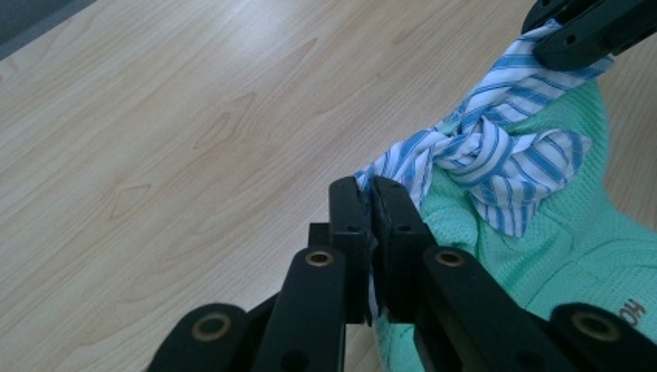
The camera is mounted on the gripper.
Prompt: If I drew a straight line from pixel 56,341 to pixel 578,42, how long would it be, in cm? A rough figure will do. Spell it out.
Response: twenty-eight centimetres

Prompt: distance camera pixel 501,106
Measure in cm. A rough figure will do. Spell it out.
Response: thirteen centimetres

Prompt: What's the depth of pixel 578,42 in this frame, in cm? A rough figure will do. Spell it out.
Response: eleven centimetres

